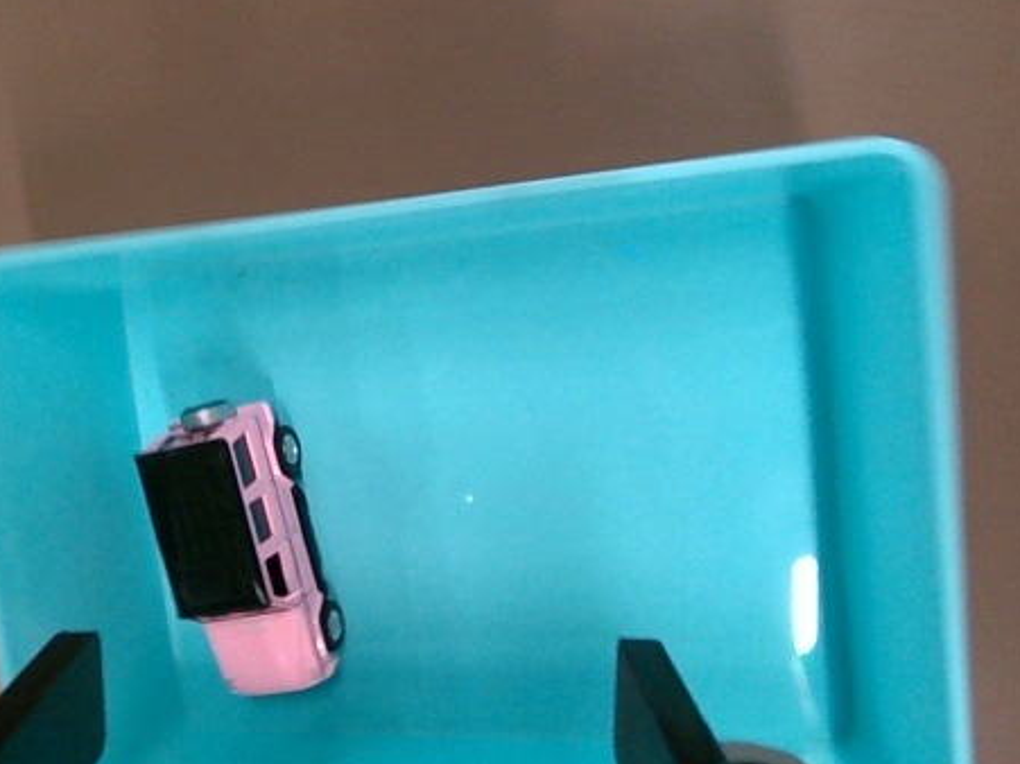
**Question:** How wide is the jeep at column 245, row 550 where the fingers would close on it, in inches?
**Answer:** about 2.5 inches

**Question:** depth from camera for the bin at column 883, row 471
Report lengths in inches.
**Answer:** about 11.4 inches

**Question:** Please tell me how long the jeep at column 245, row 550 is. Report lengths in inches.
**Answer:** about 4.9 inches

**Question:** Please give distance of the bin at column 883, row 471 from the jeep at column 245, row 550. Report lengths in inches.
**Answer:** about 9.2 inches

